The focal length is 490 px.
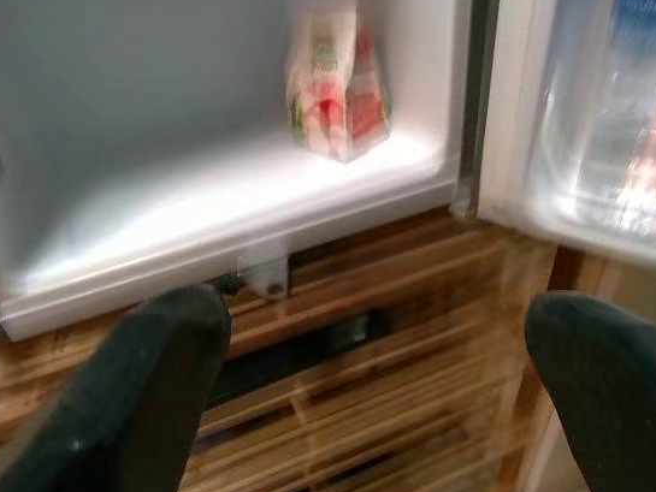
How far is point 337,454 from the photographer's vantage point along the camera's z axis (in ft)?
1.80

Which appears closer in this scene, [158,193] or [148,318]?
[148,318]

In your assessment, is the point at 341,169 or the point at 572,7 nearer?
the point at 572,7

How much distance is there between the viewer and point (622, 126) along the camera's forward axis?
10.45 inches

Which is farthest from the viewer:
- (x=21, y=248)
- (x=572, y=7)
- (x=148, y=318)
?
(x=21, y=248)

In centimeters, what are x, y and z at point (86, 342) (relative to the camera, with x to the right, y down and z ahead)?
(-17.4, 7.0, 35.4)

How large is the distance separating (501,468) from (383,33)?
0.71 meters

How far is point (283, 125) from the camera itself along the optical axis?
0.49 metres

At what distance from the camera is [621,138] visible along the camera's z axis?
0.27 meters

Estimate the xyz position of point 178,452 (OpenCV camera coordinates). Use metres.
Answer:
(-0.024, 0.033, 0.078)

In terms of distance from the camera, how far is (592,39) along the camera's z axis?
259 mm

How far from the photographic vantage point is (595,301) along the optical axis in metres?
0.09

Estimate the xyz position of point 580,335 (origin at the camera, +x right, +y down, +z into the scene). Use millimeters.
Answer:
(43, 15, 81)

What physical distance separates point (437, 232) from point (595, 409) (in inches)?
13.43

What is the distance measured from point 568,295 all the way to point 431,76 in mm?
340

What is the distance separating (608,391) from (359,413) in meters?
0.48

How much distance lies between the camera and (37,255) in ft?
1.18

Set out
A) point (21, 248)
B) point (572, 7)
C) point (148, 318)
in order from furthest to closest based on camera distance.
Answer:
point (21, 248)
point (572, 7)
point (148, 318)

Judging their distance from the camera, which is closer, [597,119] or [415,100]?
[597,119]

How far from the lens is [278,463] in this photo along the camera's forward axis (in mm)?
515

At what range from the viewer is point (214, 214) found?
1.264 ft

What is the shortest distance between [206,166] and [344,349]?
221 mm

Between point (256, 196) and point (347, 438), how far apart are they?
0.30 m
